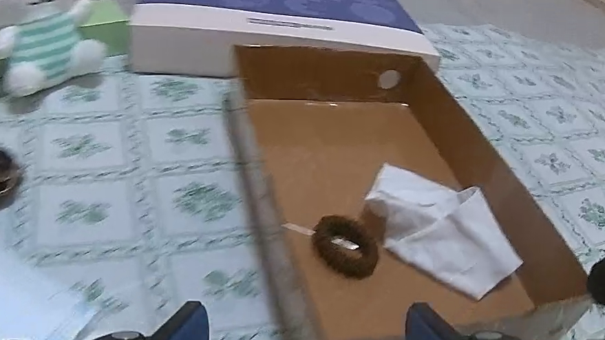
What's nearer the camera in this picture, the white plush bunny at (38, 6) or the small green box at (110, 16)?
The white plush bunny
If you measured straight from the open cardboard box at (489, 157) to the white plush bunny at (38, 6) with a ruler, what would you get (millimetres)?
Approximately 451 millimetres
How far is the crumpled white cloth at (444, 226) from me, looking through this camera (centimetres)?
Approximately 39.6 centimetres
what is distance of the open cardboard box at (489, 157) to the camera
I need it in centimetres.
Approximately 44.6 centimetres
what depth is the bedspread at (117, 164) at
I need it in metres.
Approximately 0.421 metres
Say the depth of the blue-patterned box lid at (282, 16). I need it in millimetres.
Approximately 573 millimetres
